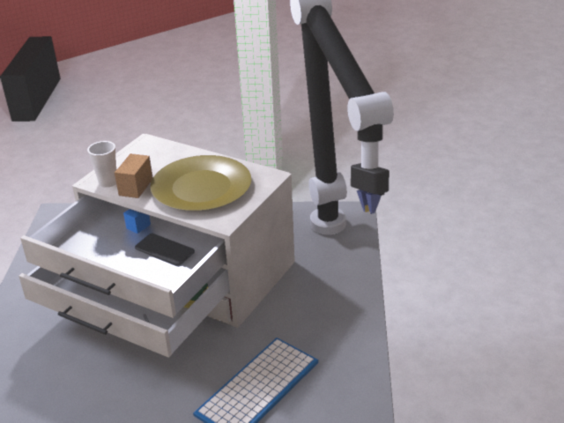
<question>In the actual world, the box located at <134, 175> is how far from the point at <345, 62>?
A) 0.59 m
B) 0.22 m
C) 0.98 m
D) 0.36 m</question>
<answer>A) 0.59 m</answer>
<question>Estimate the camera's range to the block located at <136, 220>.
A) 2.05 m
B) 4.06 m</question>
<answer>A) 2.05 m</answer>
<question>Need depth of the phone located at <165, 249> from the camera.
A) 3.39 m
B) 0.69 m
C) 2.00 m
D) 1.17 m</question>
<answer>C) 2.00 m</answer>
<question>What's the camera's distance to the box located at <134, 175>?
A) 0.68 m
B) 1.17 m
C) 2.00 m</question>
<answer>C) 2.00 m</answer>
